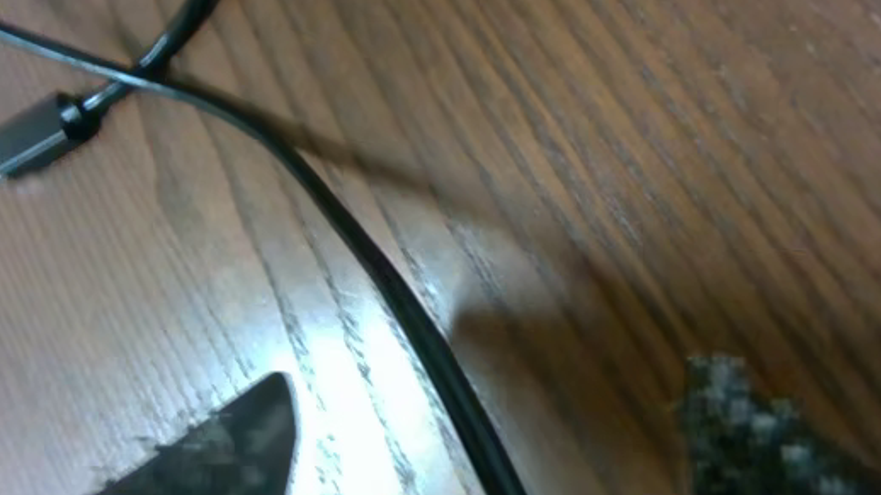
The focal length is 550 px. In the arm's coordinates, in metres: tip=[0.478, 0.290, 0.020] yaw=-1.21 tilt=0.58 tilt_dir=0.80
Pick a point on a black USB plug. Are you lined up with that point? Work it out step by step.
Black USB plug: at (50, 128)
Going straight down, the gripper lands at: (506, 396)
Error right in the picture ≈ -0.132 m
Error up in the picture ≈ 0.068 m
Picture right, in the arm's axes = (cos(yaw), sin(yaw)) = (cos(-1.21), sin(-1.21)) = (0.353, -0.936)
Picture up, in the arm's axes = (-sin(yaw), cos(yaw)) = (0.936, 0.353)
Move = error right × picture right + error up × picture up = -0.132 × (0.353, -0.936) + 0.068 × (0.936, 0.353) = (0.017, 0.148) m
Goal = tip + move = (0.478, 0.290) + (0.017, 0.148) = (0.495, 0.438) m
Length of the move = √(0.017² + 0.148²) = 0.149 m
Lined up (within 0.02 m)? 0.149 ≥ 0.02, so no
